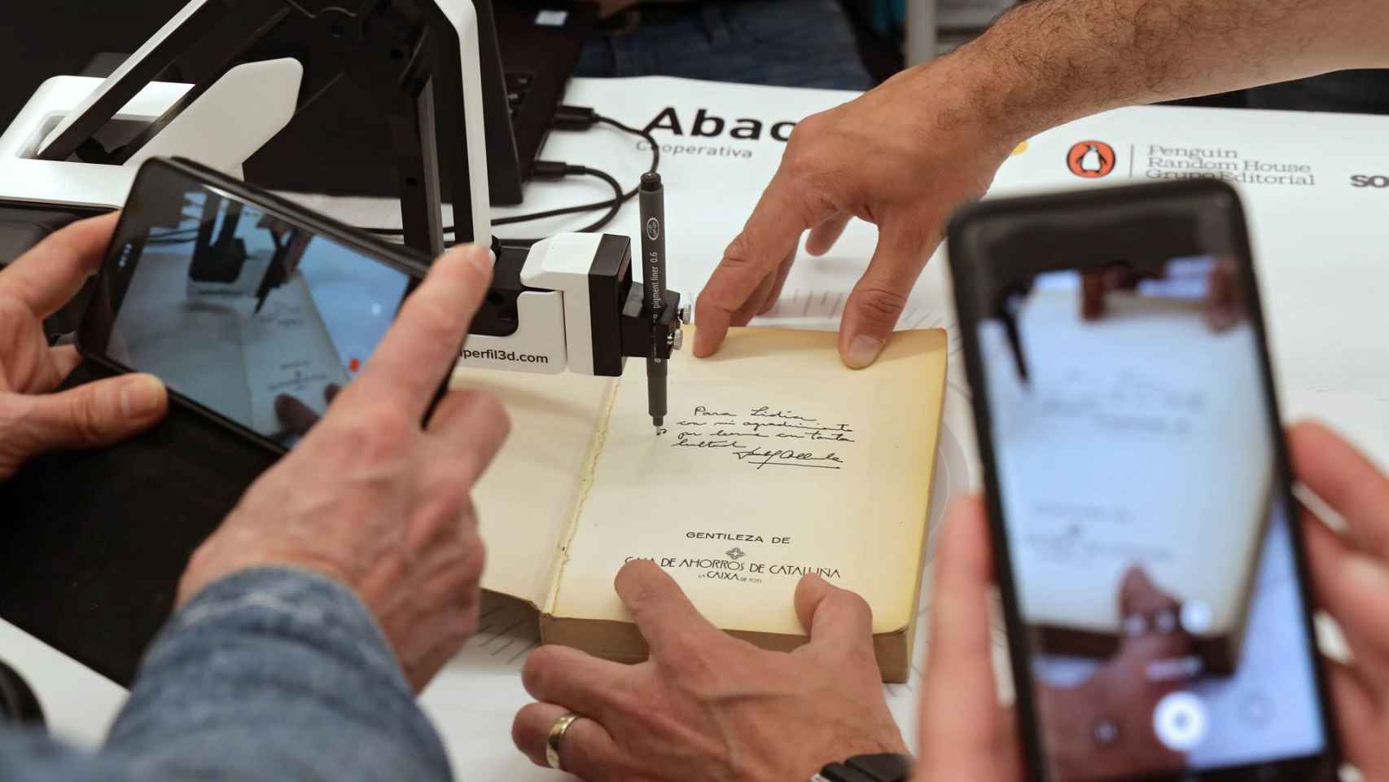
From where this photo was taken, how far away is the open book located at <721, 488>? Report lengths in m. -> Close to 0.74 metres.
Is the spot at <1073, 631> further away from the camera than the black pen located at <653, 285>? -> no
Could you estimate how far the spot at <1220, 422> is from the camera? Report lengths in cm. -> Close to 55 centimetres.
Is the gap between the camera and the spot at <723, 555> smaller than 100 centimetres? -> yes
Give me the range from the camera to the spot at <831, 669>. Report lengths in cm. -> I'd say 66 centimetres.
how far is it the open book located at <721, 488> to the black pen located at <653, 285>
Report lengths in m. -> Roughly 0.08 metres.
